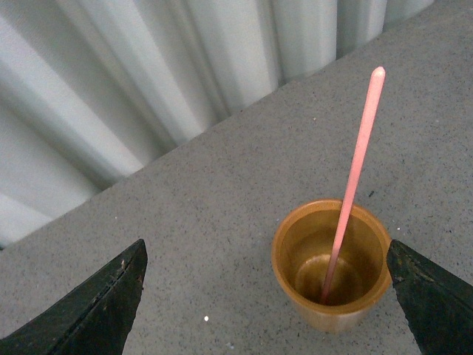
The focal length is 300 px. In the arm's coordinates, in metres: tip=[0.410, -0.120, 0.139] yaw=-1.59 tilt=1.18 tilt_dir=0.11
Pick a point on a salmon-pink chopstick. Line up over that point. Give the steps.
Salmon-pink chopstick: pixel (377, 81)
Spot straight below the gripper: (316, 345)
Error right in the picture ≈ 0.067 m
Error up in the picture ≈ 0.104 m
Picture right, in the arm's axes = (cos(yaw), sin(yaw)) = (cos(-1.59), sin(-1.59)) = (-0.019, -1.000)
Picture up, in the arm's axes = (-sin(yaw), cos(yaw)) = (1.000, -0.019)
Move = error right * picture right + error up * picture up = 0.067 * (-0.019, -1.000) + 0.104 * (1.000, -0.019) = (0.103, -0.069) m
Target = tip + move = (0.410, -0.120) + (0.103, -0.069) = (0.513, -0.189) m
Distance to move = sqrt(0.103^2 + (-0.069)^2) = 0.124 m
Lined up before the move (within 0.02 m)? 0.124 >= 0.02, so no
